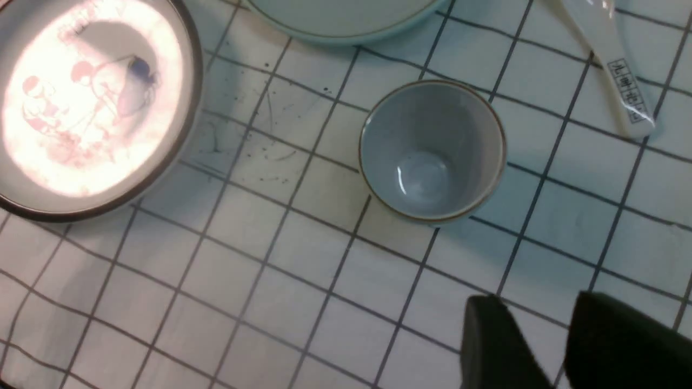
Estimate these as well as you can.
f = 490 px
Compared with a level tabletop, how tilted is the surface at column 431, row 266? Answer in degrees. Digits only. 0
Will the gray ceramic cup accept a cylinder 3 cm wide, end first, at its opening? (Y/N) Y
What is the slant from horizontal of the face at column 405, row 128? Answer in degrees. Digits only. 80
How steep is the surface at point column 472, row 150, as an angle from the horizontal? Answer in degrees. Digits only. 80
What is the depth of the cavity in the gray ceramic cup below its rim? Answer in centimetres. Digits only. 8
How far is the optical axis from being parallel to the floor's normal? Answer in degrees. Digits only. 13
